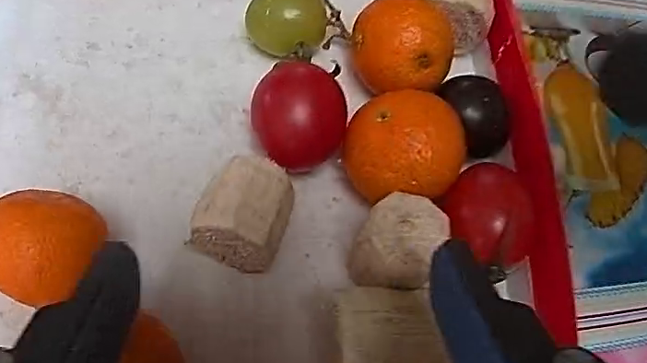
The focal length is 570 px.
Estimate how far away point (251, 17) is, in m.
0.193
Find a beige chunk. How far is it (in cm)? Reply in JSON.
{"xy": [242, 215], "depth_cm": 14.3}
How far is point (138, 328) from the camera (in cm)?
11.8
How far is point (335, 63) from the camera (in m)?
0.203
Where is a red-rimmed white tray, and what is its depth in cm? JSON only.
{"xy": [78, 52], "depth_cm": 19.5}
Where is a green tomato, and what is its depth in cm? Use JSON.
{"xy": [288, 15], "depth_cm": 18.8}
